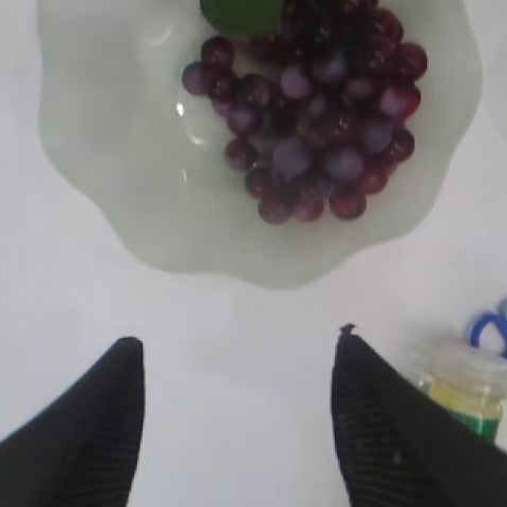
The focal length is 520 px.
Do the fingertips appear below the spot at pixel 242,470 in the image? no
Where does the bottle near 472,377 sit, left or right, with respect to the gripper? right
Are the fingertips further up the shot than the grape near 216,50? no
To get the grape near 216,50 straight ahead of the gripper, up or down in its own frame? up
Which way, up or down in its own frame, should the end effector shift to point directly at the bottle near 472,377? down
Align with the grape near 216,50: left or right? left
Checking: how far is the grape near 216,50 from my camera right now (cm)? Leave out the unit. 27.9
